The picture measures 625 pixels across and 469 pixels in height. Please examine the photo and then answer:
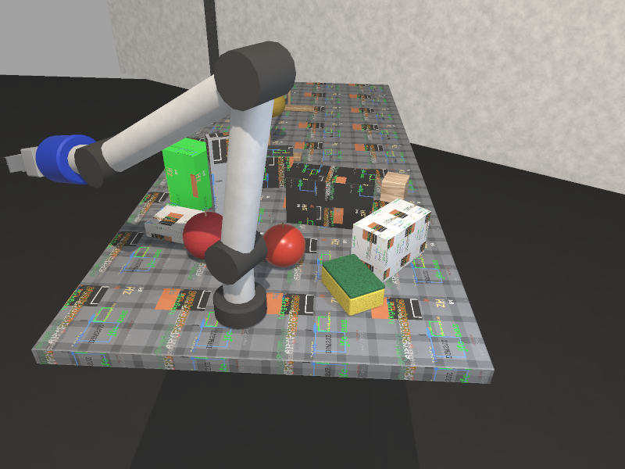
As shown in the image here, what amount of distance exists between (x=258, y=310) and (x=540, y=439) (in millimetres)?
1325

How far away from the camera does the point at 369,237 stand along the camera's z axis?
0.725 metres

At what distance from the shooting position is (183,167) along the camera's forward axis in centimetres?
88.0

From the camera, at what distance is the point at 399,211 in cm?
77.5

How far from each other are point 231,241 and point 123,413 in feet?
4.174

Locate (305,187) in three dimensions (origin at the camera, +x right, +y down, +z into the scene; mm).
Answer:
(-14, -86, 852)

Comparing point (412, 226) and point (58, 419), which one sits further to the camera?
point (58, 419)

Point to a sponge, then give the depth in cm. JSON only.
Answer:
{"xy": [352, 284], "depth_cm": 68.1}

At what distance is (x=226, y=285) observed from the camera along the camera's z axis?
0.635m

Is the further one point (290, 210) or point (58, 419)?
point (58, 419)

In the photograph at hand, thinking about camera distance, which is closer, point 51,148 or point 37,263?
point 51,148

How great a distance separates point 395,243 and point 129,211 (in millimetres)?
2338

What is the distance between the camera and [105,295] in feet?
2.320

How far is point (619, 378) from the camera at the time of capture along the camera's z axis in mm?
1746

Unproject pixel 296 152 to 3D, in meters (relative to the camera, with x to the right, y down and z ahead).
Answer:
(-0.041, -0.211, 1.198)

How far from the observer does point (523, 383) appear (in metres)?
1.719

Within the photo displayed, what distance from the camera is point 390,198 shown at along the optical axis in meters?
0.970

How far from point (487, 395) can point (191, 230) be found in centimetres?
136.2

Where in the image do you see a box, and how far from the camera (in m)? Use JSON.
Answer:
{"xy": [391, 238], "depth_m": 0.706}
